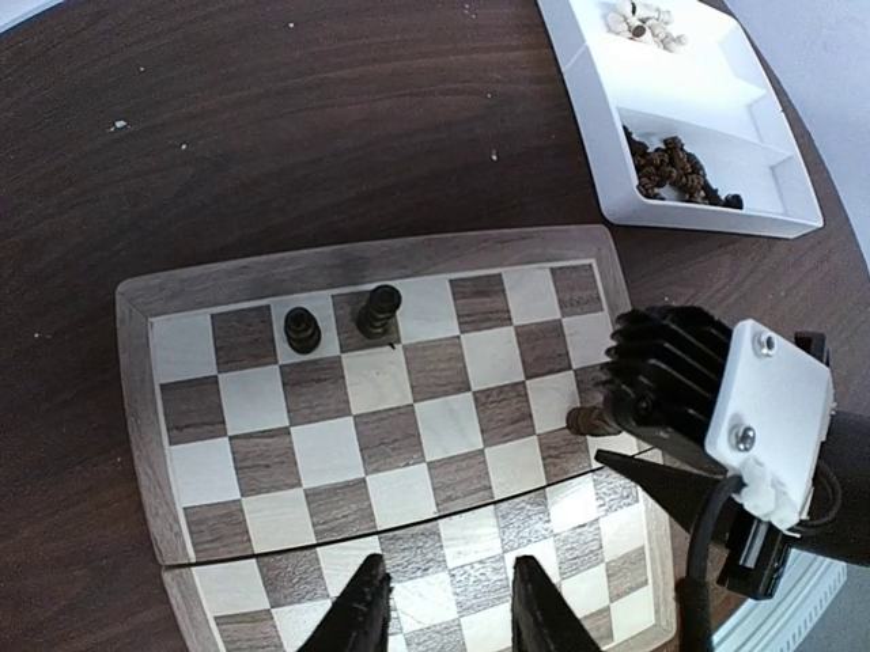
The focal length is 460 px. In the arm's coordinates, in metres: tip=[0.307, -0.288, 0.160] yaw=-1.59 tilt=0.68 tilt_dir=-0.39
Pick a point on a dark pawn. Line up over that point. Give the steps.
Dark pawn: pixel (301, 325)
Spot straight below the gripper: (380, 499)
Offset right in the picture ~ -0.039 m
Offset up in the picture ~ 0.074 m
Picture right, in the arm's axes = (cos(yaw), sin(yaw)) = (cos(-1.59), sin(-1.59)) = (-0.019, -1.000)
Picture up, in the arm's axes = (-sin(yaw), cos(yaw)) = (1.000, -0.019)
Move = offset right * picture right + offset up * picture up = -0.039 * (-0.019, -1.000) + 0.074 * (1.000, -0.019) = (0.075, 0.038) m
New position = tip + move = (0.307, -0.288) + (0.075, 0.038) = (0.382, -0.250) m
Length of the move = sqrt(0.075**2 + 0.038**2) = 0.084 m
Already lined up (within 0.02 m)? 0.084 >= 0.02, so no
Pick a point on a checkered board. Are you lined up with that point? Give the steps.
Checkered board: pixel (585, 526)
Spot straight below the gripper: (380, 499)
Offset right in the picture ~ 0.114 m
Offset up in the picture ~ -0.022 m
Picture right, in the arm's axes = (cos(yaw), sin(yaw)) = (cos(-1.59), sin(-1.59)) = (-0.019, -1.000)
Picture up, in the arm's axes = (-sin(yaw), cos(yaw)) = (1.000, -0.019)
Move = offset right * picture right + offset up * picture up = 0.114 * (-0.019, -1.000) + (-0.022) * (1.000, -0.019) = (-0.024, -0.114) m
New position = tip + move = (0.307, -0.288) + (-0.024, -0.114) = (0.283, -0.402) m
Length of the move = sqrt((-0.024)**2 + (-0.114)**2) = 0.116 m
Lined up (within 0.02 m)? 0.116 >= 0.02, so no
